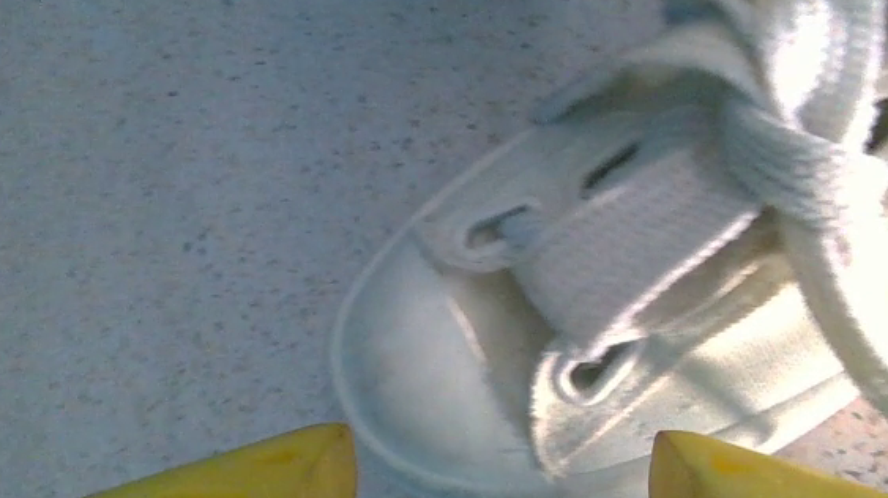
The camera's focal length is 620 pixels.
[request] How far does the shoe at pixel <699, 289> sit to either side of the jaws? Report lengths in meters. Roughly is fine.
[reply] Estimate: 0.04 m right.
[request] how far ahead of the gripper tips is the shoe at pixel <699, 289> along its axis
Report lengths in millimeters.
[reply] Roughly 30 mm.
